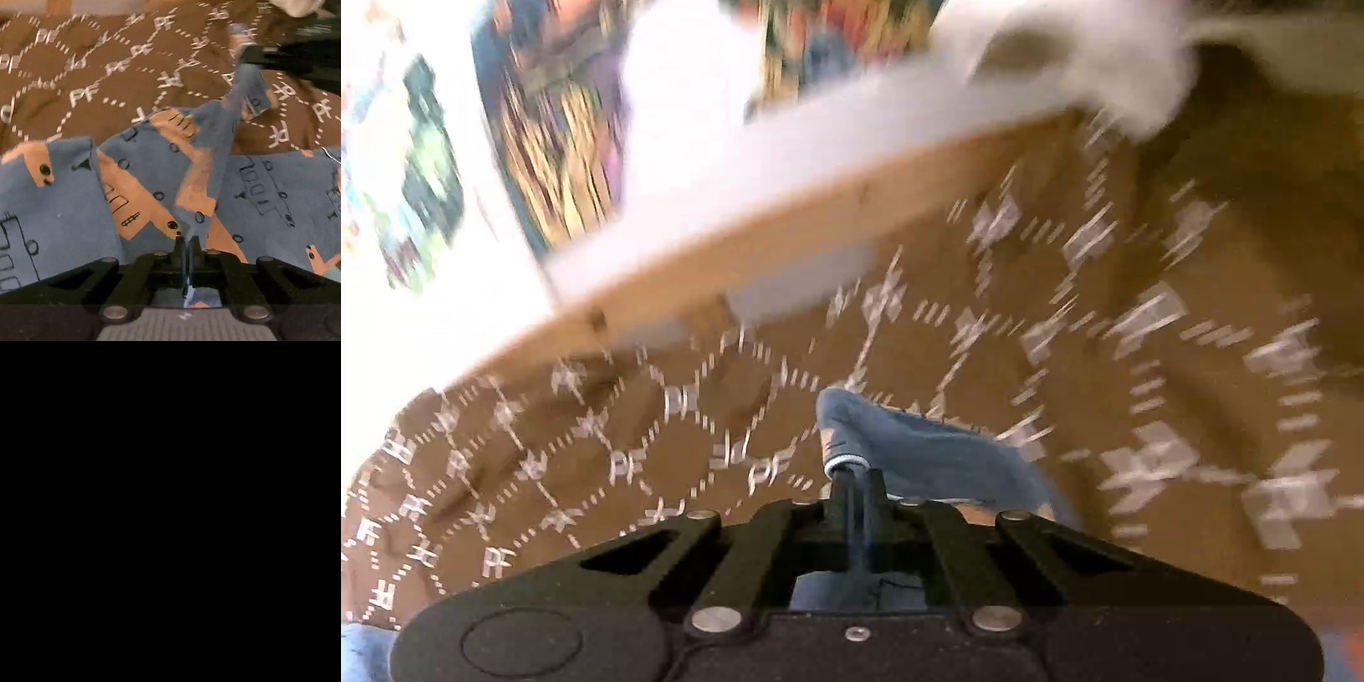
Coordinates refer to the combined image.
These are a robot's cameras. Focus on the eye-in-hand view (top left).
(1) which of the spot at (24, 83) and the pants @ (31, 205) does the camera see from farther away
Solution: The spot at (24, 83).
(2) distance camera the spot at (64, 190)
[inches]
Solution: 6.0 in.
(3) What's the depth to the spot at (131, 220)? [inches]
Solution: 6.8 in.
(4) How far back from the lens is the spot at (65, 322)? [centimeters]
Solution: 5.1 cm.
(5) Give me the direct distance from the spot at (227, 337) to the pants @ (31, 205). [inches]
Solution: 5.8 in.
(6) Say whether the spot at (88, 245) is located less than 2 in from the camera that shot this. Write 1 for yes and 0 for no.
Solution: 0
